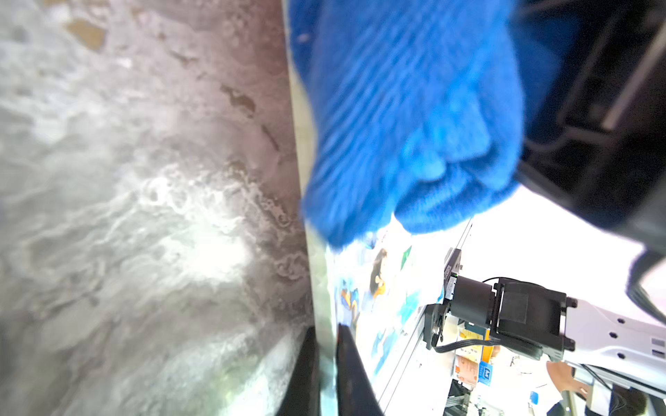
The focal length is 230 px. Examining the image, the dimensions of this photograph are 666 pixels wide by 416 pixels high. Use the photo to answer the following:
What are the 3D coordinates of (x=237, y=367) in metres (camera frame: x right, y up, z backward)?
(-0.034, -0.056, -0.085)

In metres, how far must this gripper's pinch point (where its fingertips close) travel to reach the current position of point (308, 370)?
0.027

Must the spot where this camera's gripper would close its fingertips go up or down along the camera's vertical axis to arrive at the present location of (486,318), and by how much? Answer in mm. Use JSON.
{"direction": "down", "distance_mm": 110}

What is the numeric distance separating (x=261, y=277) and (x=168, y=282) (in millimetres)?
31

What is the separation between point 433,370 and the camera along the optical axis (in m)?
0.446

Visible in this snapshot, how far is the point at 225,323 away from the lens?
7.8 centimetres

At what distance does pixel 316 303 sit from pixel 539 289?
1.329 ft

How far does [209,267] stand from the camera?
0.071 meters

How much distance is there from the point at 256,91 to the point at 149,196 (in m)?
0.042

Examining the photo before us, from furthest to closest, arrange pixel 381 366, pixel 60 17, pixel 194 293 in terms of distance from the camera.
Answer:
pixel 381 366
pixel 194 293
pixel 60 17

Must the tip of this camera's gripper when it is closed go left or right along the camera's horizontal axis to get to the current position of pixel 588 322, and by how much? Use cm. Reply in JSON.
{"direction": "right", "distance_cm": 33.3}

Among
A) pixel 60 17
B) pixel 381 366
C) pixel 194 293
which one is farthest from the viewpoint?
pixel 381 366

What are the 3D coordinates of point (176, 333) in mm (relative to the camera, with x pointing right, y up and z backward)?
(-44, -34, -66)

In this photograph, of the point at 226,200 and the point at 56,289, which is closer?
the point at 56,289

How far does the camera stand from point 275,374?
101 millimetres

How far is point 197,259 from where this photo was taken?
0.223 feet

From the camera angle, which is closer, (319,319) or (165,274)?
(165,274)

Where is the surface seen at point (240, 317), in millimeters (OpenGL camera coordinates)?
(-32, -37, -83)

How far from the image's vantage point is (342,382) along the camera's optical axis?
0.214 feet

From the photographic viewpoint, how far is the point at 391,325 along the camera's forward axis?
0.688 ft

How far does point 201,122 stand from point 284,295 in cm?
6.9

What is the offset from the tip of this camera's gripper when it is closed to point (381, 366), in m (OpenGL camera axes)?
(0.046, -0.086, -0.115)

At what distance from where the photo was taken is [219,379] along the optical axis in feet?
0.259

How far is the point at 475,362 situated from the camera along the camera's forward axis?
0.702 meters

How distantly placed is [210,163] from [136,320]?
42mm

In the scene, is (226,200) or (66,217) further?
(226,200)

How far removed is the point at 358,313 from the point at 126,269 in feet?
0.407
